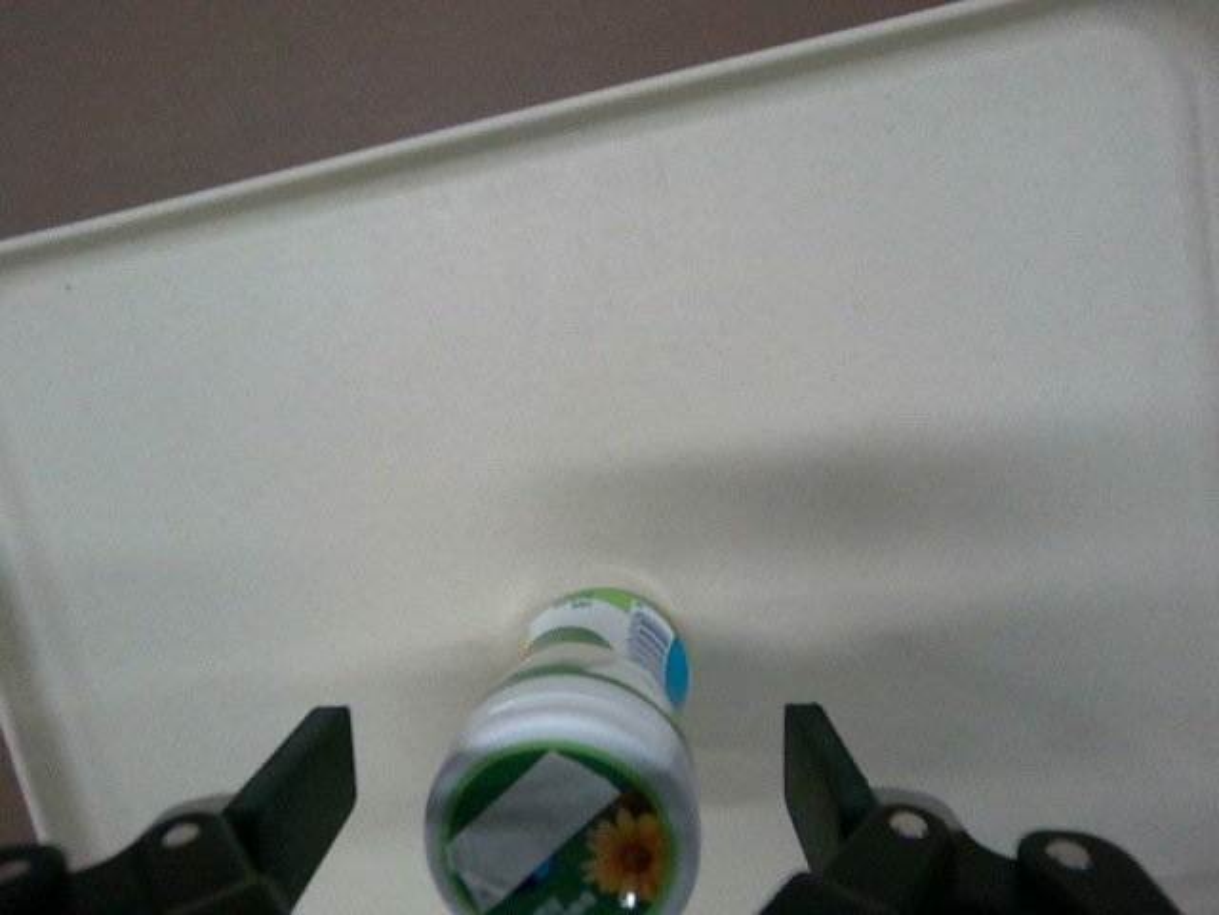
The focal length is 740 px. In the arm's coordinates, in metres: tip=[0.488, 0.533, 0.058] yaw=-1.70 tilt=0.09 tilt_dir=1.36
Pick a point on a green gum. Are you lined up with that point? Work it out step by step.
Green gum: pixel (572, 792)
Going straight down, the gripper lands at: (572, 710)
Gap right in the image ≈ 0.004 m
Gap up in the image ≈ -0.005 m
Image right, in the arm's axes = (cos(yaw), sin(yaw)) = (cos(-1.70), sin(-1.70)) = (-0.129, -0.992)
Image up, in the arm's axes = (-sin(yaw), cos(yaw)) = (0.992, -0.129)
Move = gap right * image right + gap up * image up = 0.004 * (-0.129, -0.992) + (-0.005) * (0.992, -0.129) = (-0.005, -0.003) m
Target = tip + move = (0.488, 0.533) + (-0.005, -0.003) = (0.483, 0.530) m
Length of the move = sqrt((-0.005)^2 + (-0.003)^2) = 0.006 m
Lined up (within 0.02 m)? 0.006 < 0.02, so yes
